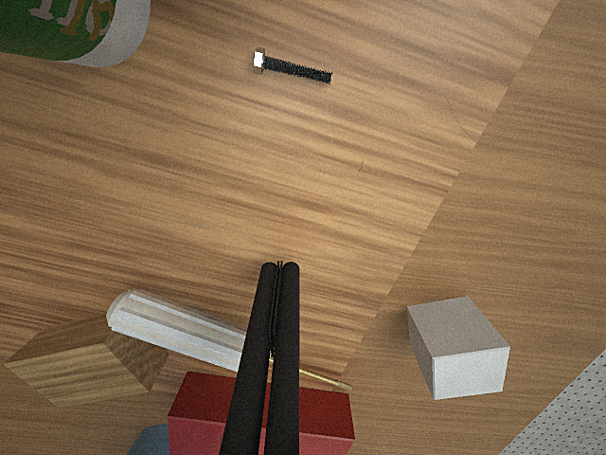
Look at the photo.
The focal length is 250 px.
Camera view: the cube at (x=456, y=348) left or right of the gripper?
right
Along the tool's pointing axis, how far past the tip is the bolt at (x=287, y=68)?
~0.6 cm
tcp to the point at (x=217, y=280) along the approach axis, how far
~0.9 cm
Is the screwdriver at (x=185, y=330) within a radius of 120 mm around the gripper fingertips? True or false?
true
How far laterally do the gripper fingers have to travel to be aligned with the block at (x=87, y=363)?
left: 9.4 cm
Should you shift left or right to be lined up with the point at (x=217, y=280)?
left
